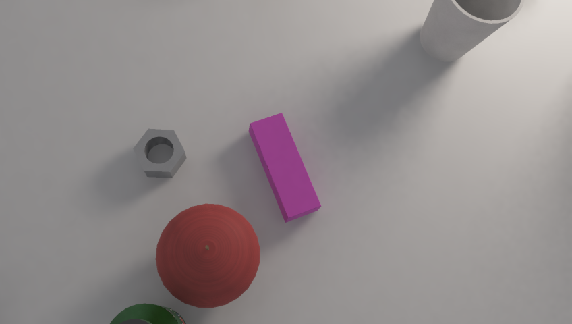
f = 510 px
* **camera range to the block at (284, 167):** 0.451 m.
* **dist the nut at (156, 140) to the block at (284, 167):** 0.117 m.
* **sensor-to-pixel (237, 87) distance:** 0.492 m.
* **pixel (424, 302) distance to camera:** 0.452 m.
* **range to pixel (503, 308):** 0.459 m.
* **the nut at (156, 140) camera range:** 0.453 m.
